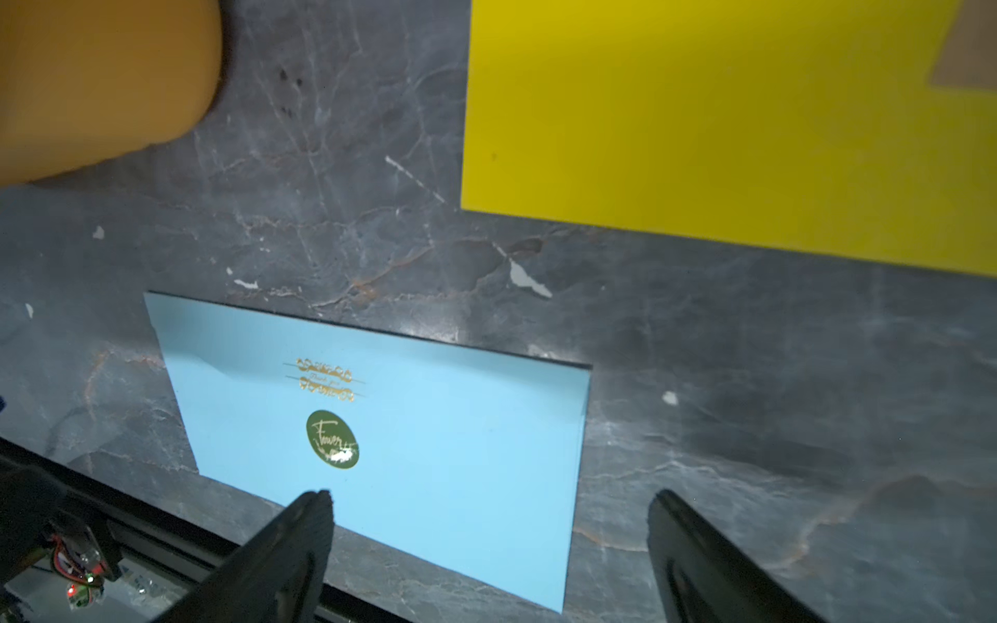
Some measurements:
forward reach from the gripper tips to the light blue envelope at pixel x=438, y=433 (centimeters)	4.4
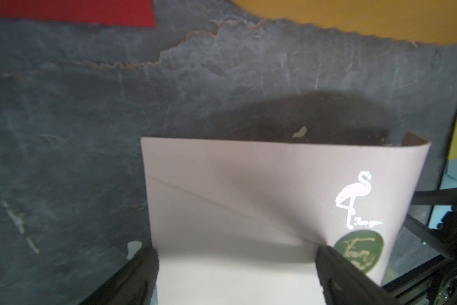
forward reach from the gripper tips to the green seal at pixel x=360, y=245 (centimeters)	1.1
